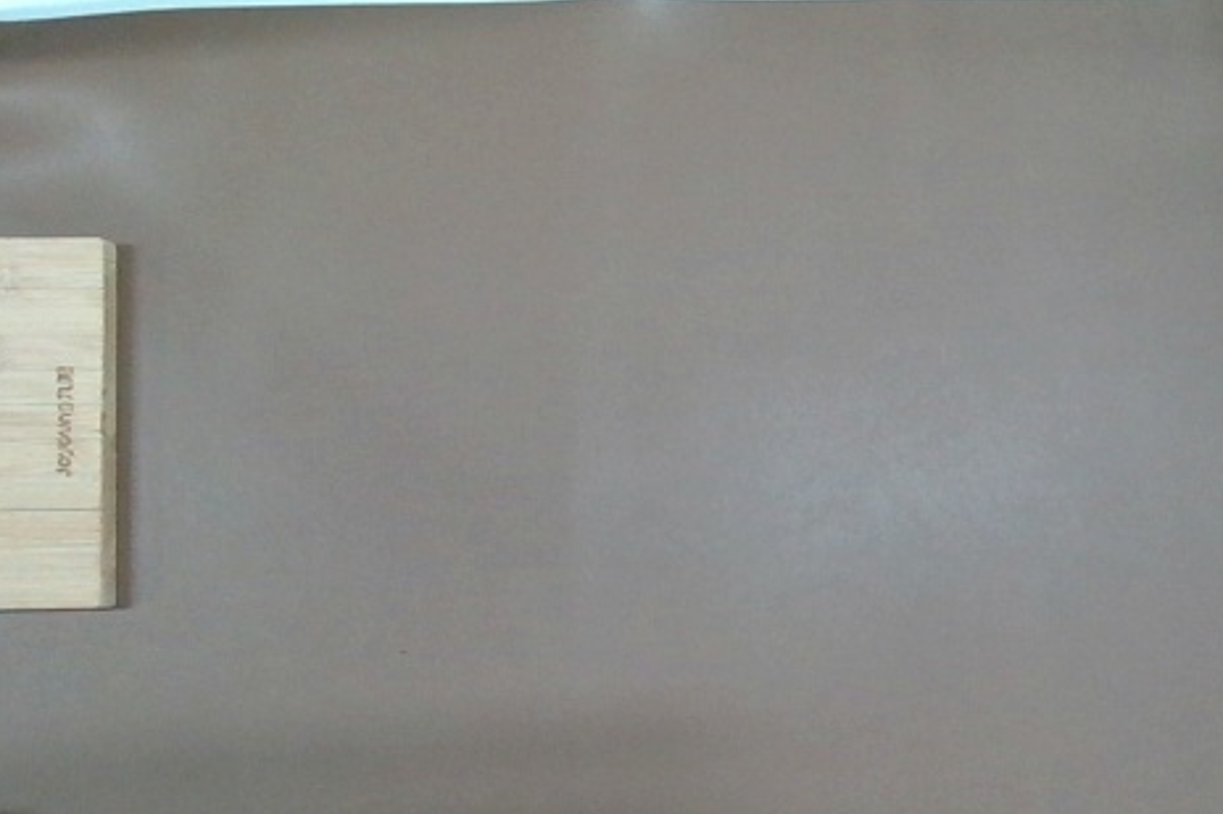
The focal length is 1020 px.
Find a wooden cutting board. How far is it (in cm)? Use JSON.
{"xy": [6, 317], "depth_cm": 64.5}
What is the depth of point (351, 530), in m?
0.662
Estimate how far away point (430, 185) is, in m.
0.669
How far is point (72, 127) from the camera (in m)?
0.666
